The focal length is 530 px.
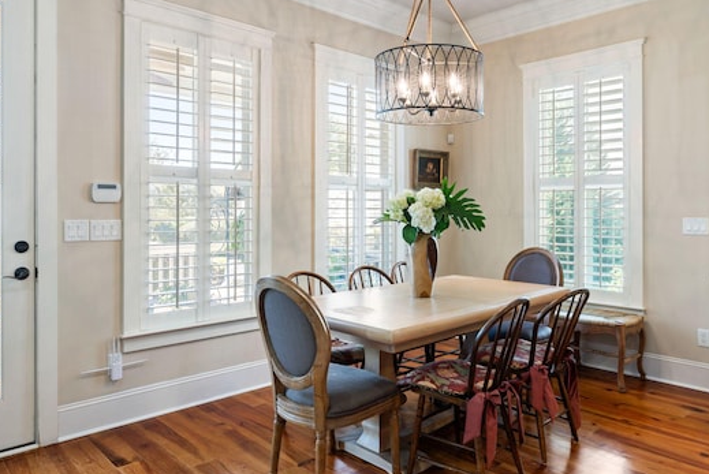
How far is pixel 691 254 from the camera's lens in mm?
3720

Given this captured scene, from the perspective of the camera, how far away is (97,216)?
320 cm

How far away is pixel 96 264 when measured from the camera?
3.21 m

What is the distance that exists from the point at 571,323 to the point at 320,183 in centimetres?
224

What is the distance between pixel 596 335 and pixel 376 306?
2351 millimetres

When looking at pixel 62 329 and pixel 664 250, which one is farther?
pixel 664 250

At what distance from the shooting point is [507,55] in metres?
4.79

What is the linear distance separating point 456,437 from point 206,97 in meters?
2.65

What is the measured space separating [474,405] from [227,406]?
1.91 metres

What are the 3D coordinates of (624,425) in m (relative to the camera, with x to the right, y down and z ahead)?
(1.61, 1.12, 3.09)

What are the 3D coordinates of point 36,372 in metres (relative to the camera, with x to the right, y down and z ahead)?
(-1.72, 0.73, 3.01)

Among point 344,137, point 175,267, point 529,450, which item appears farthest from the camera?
point 344,137

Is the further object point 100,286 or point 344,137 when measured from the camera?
point 344,137

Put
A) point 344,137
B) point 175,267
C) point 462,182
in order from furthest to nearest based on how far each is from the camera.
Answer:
point 462,182 > point 344,137 > point 175,267

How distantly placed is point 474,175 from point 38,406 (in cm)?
388

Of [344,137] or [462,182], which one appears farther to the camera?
[462,182]

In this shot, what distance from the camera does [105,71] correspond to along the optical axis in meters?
3.19

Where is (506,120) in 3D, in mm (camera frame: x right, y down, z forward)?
(1403, -1073, 4819)

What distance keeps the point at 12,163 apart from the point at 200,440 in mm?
1795

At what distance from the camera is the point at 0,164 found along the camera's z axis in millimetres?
2867

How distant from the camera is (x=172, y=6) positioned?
341 centimetres

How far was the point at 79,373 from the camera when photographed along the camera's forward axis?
125 inches

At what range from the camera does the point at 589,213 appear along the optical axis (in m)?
4.25
